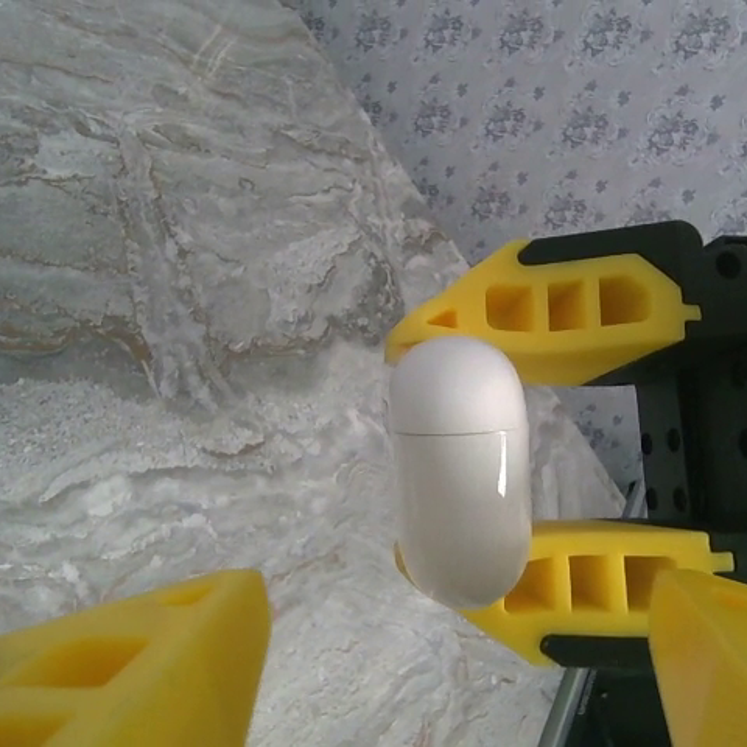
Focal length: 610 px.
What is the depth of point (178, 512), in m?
0.303
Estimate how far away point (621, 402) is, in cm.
70.7
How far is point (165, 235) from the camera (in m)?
0.375
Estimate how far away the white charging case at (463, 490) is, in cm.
10.9
